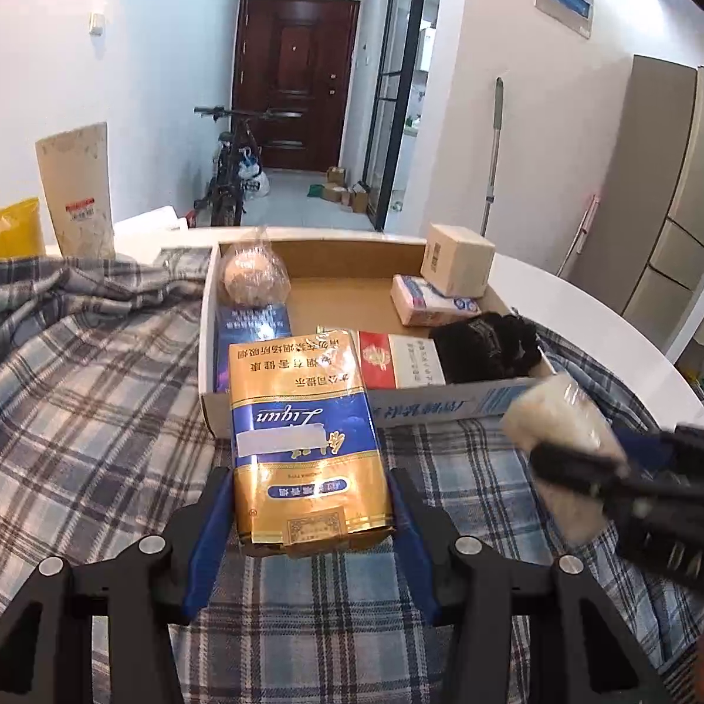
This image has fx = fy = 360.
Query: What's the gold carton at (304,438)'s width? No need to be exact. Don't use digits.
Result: five centimetres
